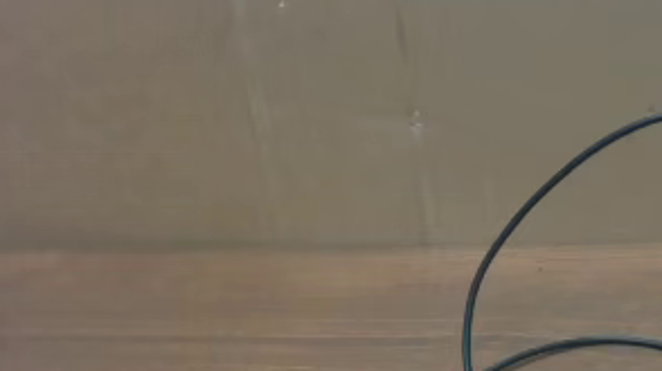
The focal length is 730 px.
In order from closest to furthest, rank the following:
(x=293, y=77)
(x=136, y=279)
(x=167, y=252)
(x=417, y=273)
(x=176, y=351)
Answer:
(x=176, y=351) → (x=417, y=273) → (x=293, y=77) → (x=136, y=279) → (x=167, y=252)

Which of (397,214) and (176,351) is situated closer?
(176,351)

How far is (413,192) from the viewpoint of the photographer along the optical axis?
2.121 ft

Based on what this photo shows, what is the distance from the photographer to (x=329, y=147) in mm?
661

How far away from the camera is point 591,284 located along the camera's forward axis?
1.747ft

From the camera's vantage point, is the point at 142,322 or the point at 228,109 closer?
the point at 142,322

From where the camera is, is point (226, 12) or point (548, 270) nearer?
point (548, 270)

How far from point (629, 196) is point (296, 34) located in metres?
0.307

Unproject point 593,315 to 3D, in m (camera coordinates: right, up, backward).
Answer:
(0.184, -0.091, -0.488)

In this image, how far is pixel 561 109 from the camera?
57.4 cm

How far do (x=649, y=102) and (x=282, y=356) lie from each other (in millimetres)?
338

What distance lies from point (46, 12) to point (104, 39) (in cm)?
5.8

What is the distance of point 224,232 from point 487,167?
269 millimetres

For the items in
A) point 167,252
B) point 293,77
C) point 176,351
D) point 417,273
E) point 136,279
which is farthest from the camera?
point 167,252

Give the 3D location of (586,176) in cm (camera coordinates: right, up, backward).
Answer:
(21.1, 0.9, -58.6)

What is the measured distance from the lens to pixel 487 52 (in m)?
0.582

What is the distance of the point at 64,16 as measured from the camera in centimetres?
71.3

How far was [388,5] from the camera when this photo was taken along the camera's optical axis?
23.54 inches

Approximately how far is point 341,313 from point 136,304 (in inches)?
7.63

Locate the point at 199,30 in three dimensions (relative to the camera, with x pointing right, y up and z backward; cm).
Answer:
(-10.8, 13.0, -66.8)

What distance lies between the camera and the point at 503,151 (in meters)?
0.604

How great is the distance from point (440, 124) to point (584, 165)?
0.124m

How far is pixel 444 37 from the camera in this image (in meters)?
0.590
